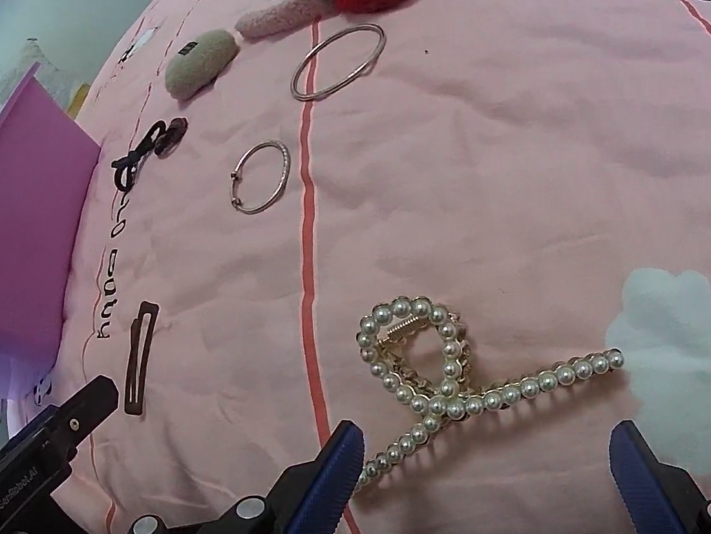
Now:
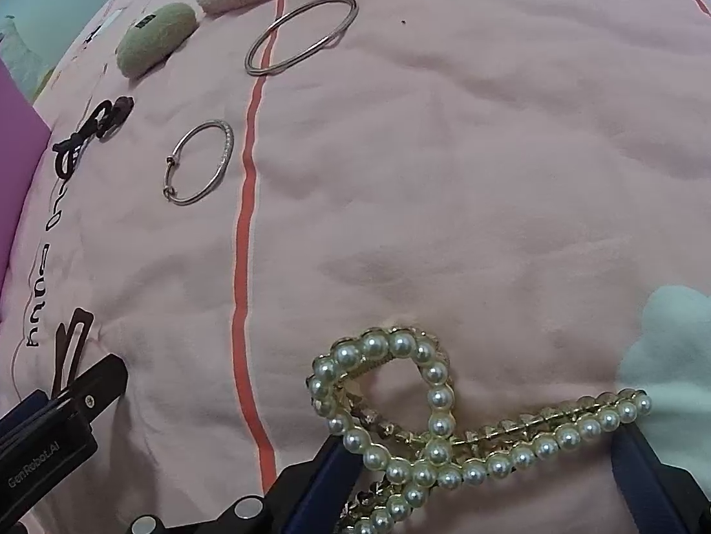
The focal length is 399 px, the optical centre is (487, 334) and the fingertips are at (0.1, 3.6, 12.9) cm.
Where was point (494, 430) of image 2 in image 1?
[505, 381]
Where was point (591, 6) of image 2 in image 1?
[590, 24]
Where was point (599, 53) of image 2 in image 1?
[595, 70]
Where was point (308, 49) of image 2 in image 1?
[347, 77]
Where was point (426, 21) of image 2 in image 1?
[446, 49]
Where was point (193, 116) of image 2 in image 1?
[250, 136]
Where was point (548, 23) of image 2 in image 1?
[552, 45]
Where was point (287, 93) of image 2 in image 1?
[334, 118]
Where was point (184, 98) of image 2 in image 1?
[239, 120]
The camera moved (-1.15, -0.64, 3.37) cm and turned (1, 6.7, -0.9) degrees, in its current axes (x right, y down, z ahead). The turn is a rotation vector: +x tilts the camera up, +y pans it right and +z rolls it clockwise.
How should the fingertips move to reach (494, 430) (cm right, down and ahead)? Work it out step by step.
Same point in image 1: (505, 381)
Lens distortion: small
Without the rotation = (505, 381) rotated by (-1, -6.7, 0.9) degrees = (457, 388)
Parallax in y = 388 − 430 = -42 px
Pixels from centre = 388 − 334 = 54 px
Depth = (focal length × move down − pixels from centre × move ahead) ÷ parallax = (399 × (-0.64) − 54 × 3.37) ÷ (-42) = (-255.36 − 181.98) ÷ (-42) = -437.34 ÷ (-42) = 10.4 cm
Right of the camera = (x − centre x) × depth ÷ focal length = (494 − 487) × 10.4 ÷ 399 = 0.2 cm
Down from the camera = (y − centre y) × depth ÷ focal length = (430 − 334) × 10.4 ÷ 399 = 2.5 cm
From the fingertips = (right, down, depth) − fingertips = (0.2, 2.5, 10.4) − (0.1, 3.6, 12.9) = (0.1, -1.1, -2.5) cm
Between the fingers? maybe
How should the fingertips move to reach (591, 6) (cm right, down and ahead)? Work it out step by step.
Same point in image 1: (590, 24)
Lens distortion: large, but it has little effect on this depth
Without the rotation = (590, 24) rotated by (-1, -6.7, 0.9) degrees = (545, 43)
Parallax in x = 545 − 591 = -46 px
Pixels from centre = 545 − 487 = 58 px
Depth = (focal length × move right − pixels from centre × move ahead) ÷ parallax = (399 × (-1.15) − 58 × 3.37) ÷ (-46) = (-458.85 − 195.46) ÷ (-46) = -654.31 ÷ (-46) = 14.2 cm
Right of the camera ≈ 5.2 cm
Down from the camera ≈ -16.2 cm
From the fingertips = (right, down, depth) − fingertips = (5.2, -16.2, 14.2) − (0.1, 3.6, 12.9) = (5.1, -19.8, 1.3) cm
Between the fingers? no
